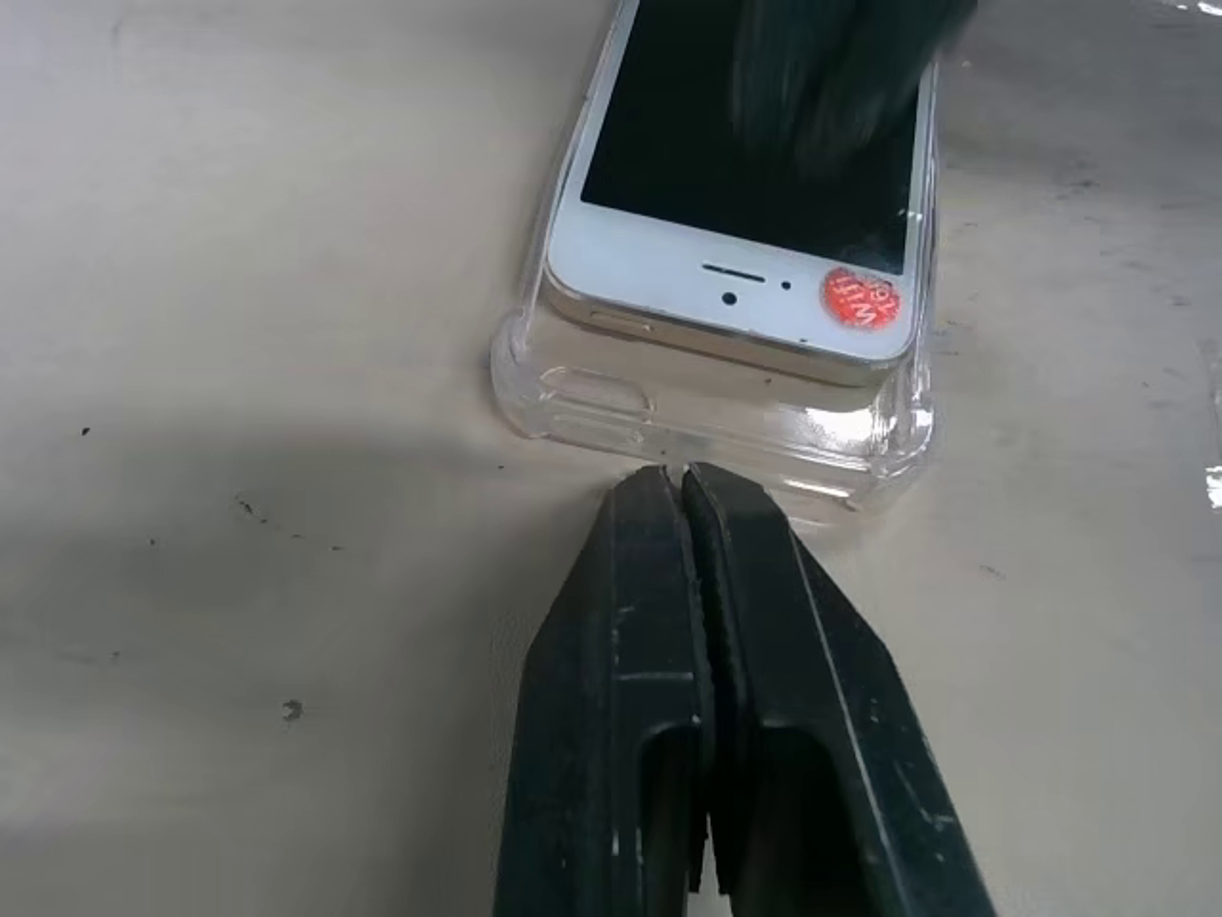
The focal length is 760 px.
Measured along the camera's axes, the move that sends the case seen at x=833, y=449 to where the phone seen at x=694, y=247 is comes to 19 mm left, 30 mm up and 5 mm forward.
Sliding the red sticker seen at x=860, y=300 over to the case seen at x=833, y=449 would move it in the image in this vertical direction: down.
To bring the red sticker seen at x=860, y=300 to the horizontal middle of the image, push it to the left.
